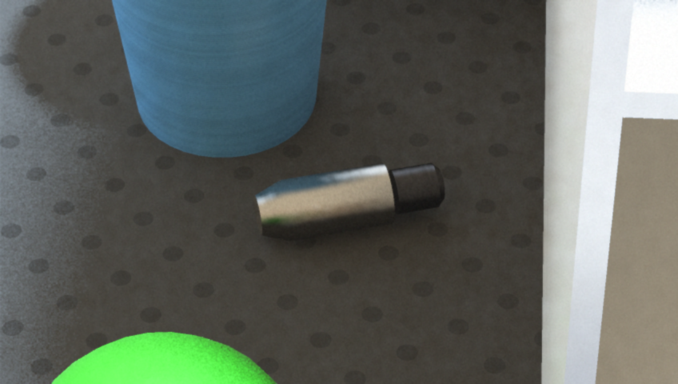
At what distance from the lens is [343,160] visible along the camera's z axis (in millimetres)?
579

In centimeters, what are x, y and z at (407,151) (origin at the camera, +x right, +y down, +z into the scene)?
(1.8, -1.1, 58.1)

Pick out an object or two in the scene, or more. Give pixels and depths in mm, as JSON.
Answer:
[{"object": "plug", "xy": [345, 200], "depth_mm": 550}]

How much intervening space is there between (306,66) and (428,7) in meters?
0.065

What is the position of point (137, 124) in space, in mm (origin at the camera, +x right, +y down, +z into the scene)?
(-53, -18, 590)

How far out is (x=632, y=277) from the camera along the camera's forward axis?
54.0 centimetres

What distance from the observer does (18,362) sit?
1.740 feet

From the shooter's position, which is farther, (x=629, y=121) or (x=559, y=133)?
(x=629, y=121)

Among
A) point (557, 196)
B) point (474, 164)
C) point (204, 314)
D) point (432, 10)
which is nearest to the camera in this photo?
point (557, 196)

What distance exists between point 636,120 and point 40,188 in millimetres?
156

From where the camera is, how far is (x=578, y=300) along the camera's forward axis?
383 mm

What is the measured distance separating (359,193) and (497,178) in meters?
0.043

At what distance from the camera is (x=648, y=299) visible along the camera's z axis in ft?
1.755

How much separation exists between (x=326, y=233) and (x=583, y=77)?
7.37 inches

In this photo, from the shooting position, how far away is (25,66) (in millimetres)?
608

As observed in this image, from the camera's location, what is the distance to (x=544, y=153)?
22.69 inches

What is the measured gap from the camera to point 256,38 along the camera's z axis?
0.549m

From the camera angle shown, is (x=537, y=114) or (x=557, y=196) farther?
(x=537, y=114)
